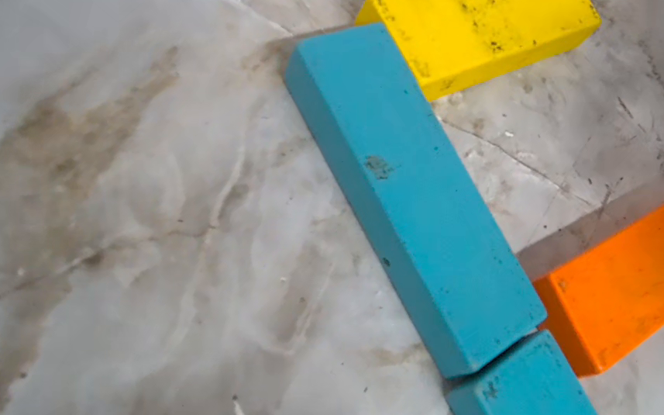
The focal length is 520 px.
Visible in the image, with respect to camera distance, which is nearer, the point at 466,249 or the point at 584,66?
the point at 466,249

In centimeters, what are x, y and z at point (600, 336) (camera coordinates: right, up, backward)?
(7.1, -3.2, -13.0)

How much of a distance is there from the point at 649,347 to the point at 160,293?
144 mm

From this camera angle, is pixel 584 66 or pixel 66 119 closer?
pixel 66 119

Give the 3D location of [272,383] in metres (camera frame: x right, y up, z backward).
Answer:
(-0.013, -0.037, -0.115)

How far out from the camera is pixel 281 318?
12.1 cm

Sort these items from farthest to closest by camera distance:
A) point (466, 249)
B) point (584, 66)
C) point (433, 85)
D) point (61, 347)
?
point (584, 66)
point (433, 85)
point (466, 249)
point (61, 347)

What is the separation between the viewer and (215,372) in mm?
112

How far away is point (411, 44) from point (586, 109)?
0.263ft

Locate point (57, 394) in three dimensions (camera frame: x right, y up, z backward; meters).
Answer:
(-0.052, -0.034, -0.102)

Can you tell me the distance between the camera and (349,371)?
12.0cm

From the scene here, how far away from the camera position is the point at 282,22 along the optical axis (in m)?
0.153

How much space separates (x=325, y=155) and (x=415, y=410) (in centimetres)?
6.5

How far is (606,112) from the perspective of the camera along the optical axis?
0.186 metres

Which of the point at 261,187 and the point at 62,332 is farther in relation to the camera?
the point at 261,187

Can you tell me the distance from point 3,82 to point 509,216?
0.130 m

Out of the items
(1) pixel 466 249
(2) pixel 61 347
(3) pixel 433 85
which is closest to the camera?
(2) pixel 61 347

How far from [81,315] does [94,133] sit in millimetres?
39

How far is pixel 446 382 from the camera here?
127mm

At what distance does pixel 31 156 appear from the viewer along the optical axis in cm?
11.8

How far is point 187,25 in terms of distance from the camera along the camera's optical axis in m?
0.143

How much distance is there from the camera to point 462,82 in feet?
0.514

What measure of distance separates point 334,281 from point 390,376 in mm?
26
